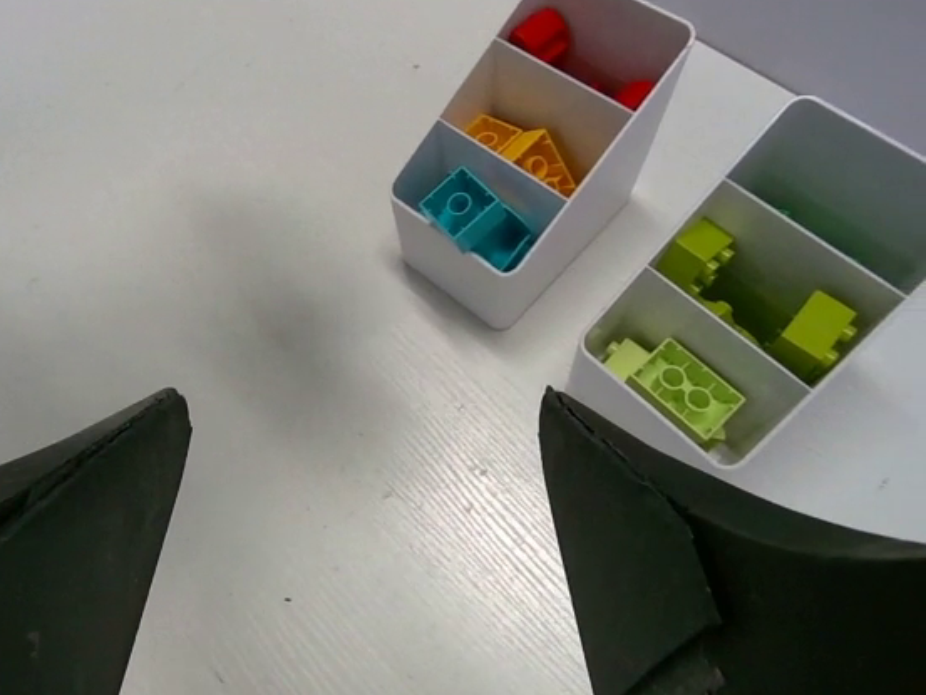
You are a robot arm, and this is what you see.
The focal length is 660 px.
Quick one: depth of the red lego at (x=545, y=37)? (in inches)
15
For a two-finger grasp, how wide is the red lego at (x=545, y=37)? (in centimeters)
3
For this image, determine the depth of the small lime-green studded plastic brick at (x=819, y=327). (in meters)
0.29
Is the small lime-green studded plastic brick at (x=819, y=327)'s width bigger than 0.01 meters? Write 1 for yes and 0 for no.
1
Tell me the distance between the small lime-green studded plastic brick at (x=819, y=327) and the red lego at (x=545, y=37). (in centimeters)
21
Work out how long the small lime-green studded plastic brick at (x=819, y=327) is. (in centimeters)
4
